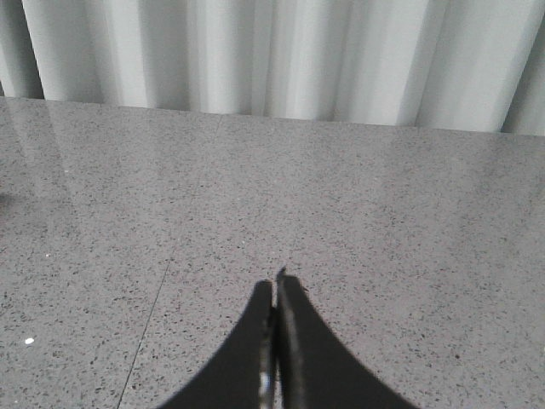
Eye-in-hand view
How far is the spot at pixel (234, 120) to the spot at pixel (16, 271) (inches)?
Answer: It's about 14.7 inches.
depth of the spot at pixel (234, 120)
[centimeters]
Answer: About 64.6 centimeters.
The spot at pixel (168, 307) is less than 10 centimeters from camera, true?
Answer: No.
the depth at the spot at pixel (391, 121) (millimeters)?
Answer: The spot at pixel (391, 121) sits about 674 millimeters away.
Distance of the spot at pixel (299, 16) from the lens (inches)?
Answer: Its depth is about 23.4 inches.
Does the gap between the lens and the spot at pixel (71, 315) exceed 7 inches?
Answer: Yes.
